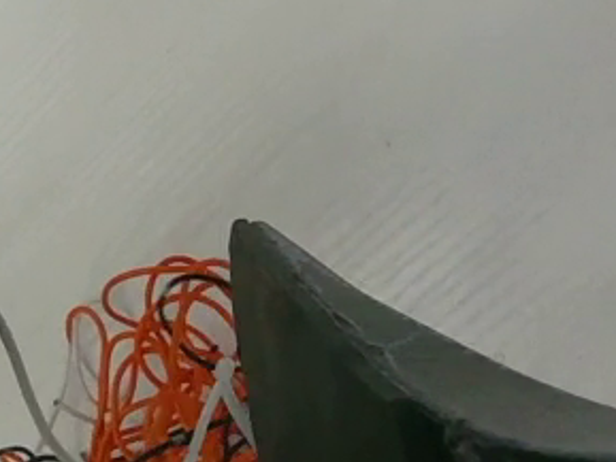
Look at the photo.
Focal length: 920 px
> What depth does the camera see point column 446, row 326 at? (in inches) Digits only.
10.2
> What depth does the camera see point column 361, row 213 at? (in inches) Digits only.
10.7
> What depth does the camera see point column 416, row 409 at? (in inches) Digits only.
3.2
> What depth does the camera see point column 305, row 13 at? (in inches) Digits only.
11.4
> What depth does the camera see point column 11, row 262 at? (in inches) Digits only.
11.7
